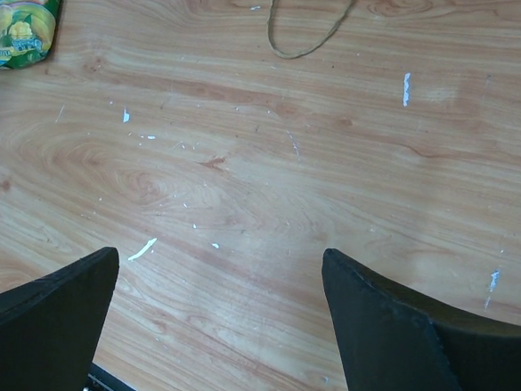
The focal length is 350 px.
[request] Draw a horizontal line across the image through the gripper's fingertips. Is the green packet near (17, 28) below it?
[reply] no
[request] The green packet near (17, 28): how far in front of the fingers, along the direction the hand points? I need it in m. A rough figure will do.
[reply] 0.33 m
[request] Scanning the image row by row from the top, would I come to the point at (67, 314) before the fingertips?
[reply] no
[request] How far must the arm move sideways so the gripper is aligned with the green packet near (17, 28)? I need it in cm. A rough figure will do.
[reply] 24 cm left
